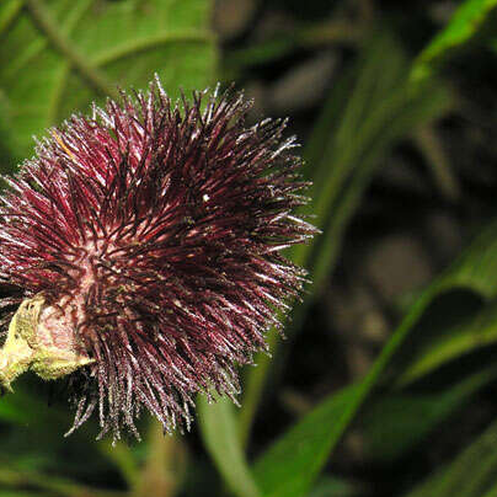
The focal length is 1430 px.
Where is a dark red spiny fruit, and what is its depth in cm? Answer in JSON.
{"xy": [149, 247], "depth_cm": 16.9}
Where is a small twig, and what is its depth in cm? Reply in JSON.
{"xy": [10, 359], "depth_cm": 15.9}
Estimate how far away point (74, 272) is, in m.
0.169
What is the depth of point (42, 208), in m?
0.170
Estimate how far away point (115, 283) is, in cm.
16.8
